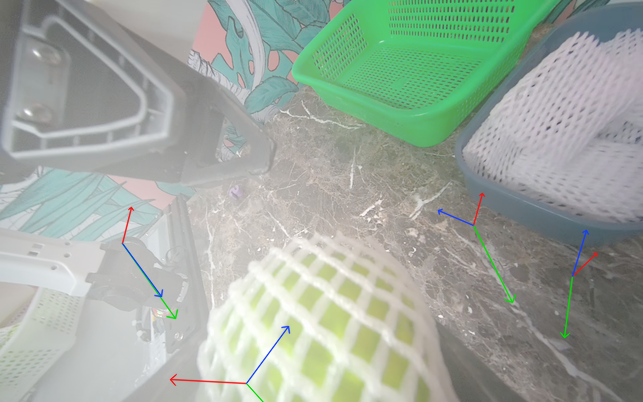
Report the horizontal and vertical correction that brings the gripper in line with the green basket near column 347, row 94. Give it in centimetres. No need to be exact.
4 right, 8 up
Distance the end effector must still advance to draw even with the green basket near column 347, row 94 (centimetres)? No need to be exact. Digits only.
31
